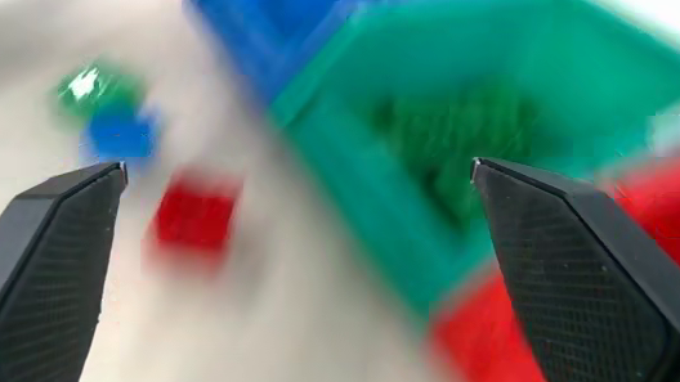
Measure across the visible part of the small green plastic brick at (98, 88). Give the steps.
Real size ≈ 5.0 cm
Edge pixels: (58, 96), (143, 80)
Size in pixels = sqrt((143 - 58)^2 + (96 - 80)^2) = 86 px
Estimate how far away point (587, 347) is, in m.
0.068
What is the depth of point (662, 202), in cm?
16.5
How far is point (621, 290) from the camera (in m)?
0.062
